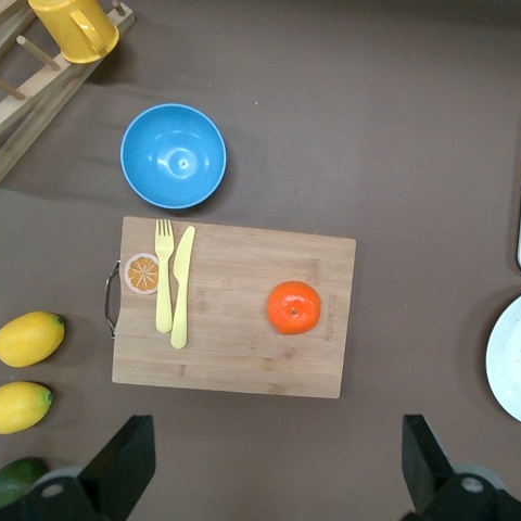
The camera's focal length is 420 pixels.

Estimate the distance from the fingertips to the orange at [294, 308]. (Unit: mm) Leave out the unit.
383
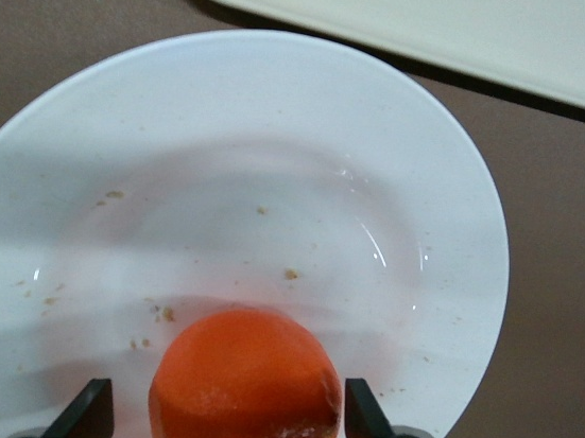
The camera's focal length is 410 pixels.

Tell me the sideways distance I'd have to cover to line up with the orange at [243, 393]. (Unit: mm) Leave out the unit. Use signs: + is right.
7
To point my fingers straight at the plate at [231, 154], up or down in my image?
up
